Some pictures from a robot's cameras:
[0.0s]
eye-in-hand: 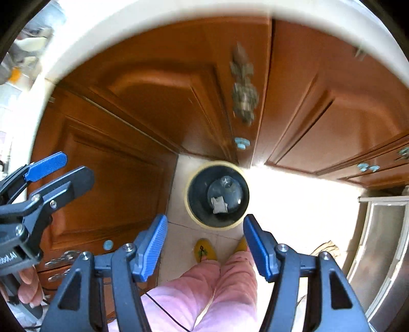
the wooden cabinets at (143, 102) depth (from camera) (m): 0.263
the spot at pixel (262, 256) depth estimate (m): 0.073
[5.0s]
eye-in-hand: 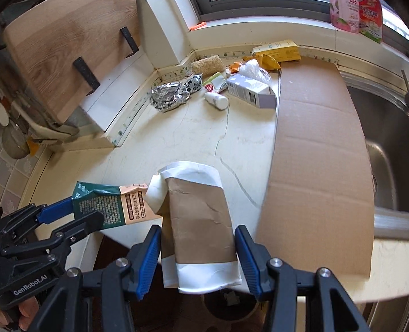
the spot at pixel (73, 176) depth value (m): 0.382
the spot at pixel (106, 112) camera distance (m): 0.345
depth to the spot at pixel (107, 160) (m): 0.355
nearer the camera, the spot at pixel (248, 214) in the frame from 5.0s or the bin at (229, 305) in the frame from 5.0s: spot at pixel (248, 214) in the frame from 5.0s
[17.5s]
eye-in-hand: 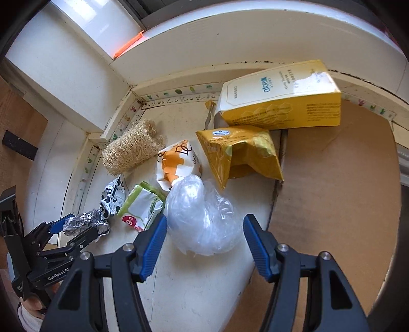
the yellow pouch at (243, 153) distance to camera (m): 0.115
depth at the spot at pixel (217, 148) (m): 0.117
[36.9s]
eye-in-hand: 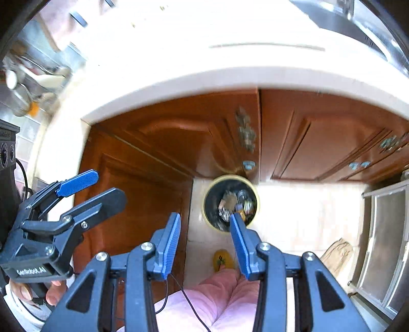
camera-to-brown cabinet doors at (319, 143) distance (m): 0.284
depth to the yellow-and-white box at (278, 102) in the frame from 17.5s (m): 0.111
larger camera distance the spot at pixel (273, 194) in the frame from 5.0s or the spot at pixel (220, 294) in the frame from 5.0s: spot at pixel (220, 294) in the frame from 5.0s
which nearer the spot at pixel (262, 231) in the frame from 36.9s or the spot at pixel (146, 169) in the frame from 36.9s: spot at pixel (146, 169) in the frame from 36.9s
